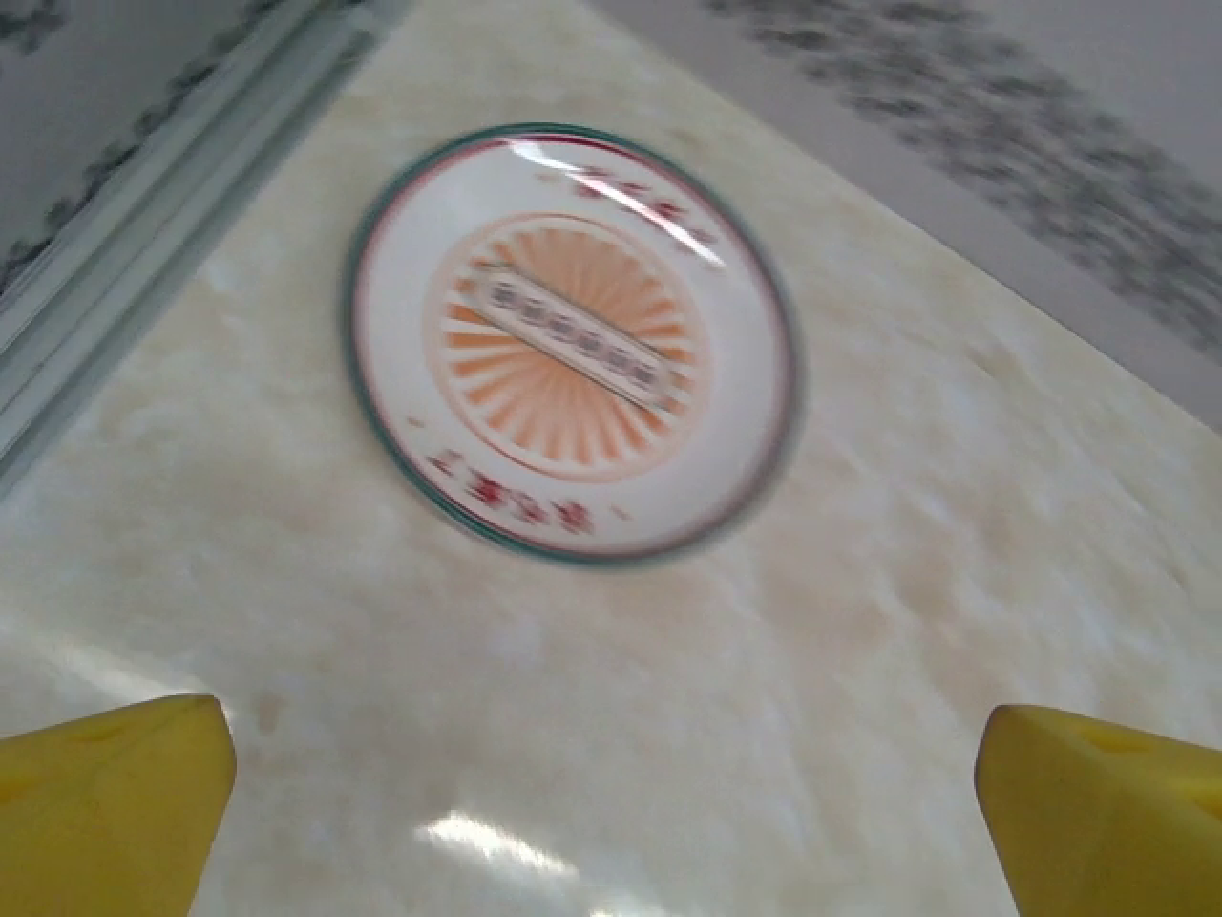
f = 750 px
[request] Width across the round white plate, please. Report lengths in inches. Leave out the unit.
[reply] 8
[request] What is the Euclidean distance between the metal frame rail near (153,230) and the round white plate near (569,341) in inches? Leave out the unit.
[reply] 7
